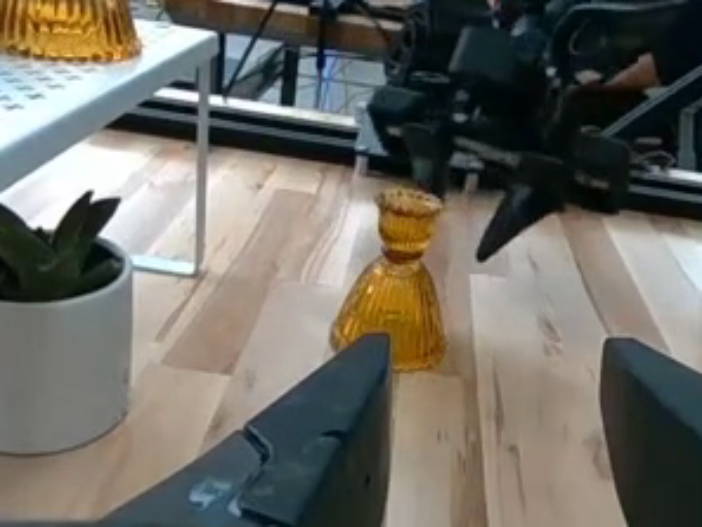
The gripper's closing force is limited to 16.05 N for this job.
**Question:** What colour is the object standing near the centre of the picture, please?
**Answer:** Amber, or golden orange

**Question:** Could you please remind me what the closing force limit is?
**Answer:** 16.05 N

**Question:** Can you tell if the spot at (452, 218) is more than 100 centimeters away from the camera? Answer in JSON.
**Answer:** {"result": false}

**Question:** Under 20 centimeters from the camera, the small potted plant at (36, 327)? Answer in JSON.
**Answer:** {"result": false}

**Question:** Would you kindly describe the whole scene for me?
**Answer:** A ribbed glass object with a narrow waist stands on a light wooden surface, beyond two dark gripper jaws. On the left are a green plant in a white pot and a white raised stand with another ribbed glass item on top. Behind them are black mechanical equipment and part of a person's arm.

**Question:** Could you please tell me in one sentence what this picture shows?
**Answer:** A gripper's two dark jaws are pointed towards a ribbed amber glass object on a wooden surface, with a potted plant to the left and another robotic-looking device behind.

